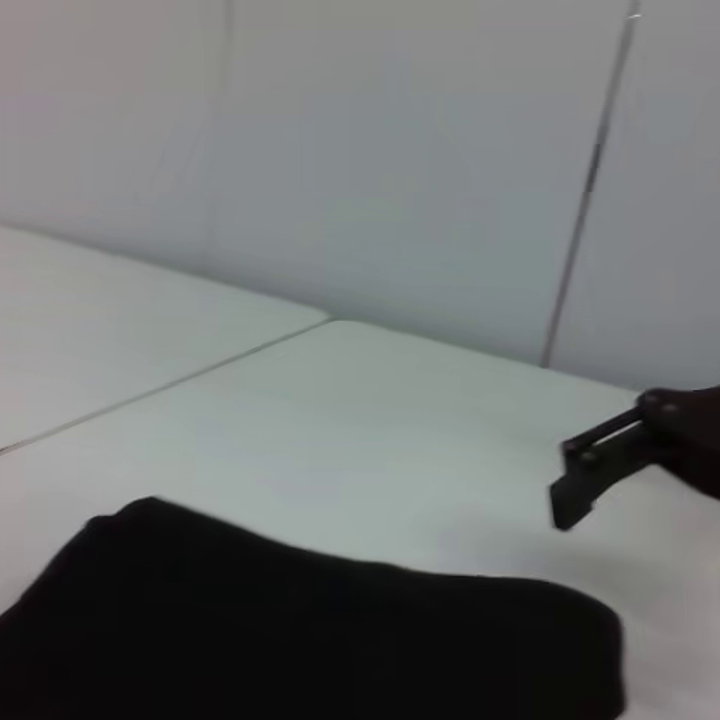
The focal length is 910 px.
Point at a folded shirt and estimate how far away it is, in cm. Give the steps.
Pixel: (281, 638)
Edge pixels: (8, 609), (611, 609)
Size in pixels = 611 - 8 = 603 px
Physical size: about 25.4 cm
Depth = focal length * physical size / size in pixels = 910 * 25.4 / 603 = 38.3 cm
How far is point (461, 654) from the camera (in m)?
0.374
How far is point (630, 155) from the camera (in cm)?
75.3
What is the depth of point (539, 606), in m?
0.403
